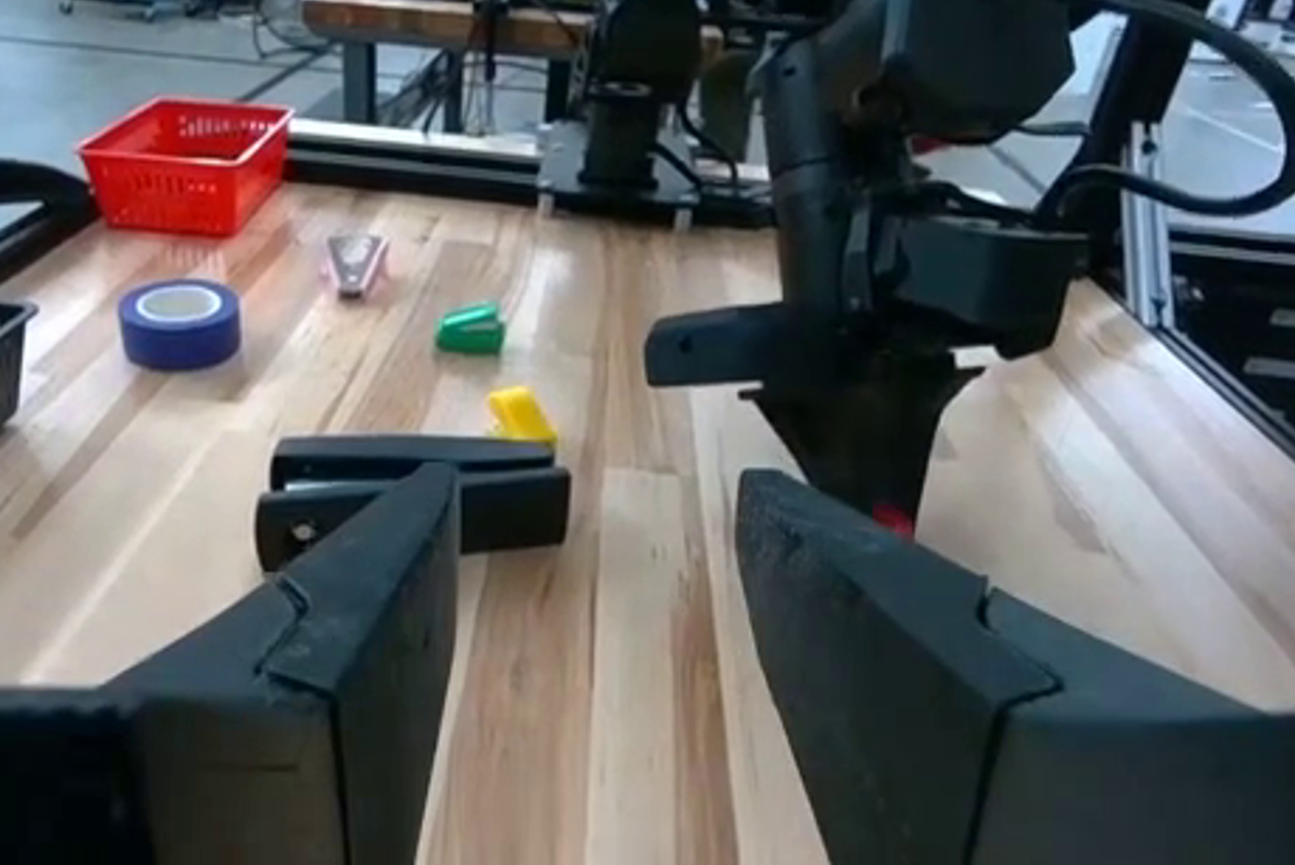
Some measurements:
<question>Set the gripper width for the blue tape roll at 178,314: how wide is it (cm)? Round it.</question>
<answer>6cm</answer>
